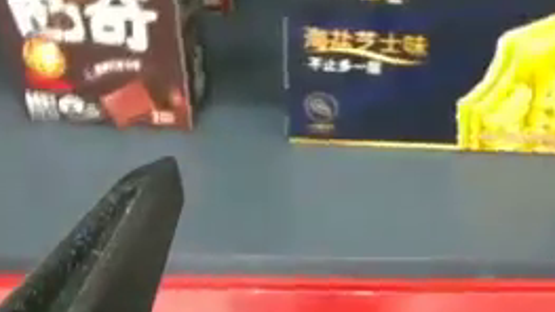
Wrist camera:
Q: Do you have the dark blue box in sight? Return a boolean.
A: True
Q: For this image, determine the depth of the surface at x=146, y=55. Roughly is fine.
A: 37 centimetres
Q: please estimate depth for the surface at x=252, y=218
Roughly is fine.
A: 33 centimetres
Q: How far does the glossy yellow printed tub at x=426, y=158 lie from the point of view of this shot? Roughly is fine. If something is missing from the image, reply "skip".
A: skip
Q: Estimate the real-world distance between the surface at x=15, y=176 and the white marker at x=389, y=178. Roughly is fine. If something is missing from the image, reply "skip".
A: skip
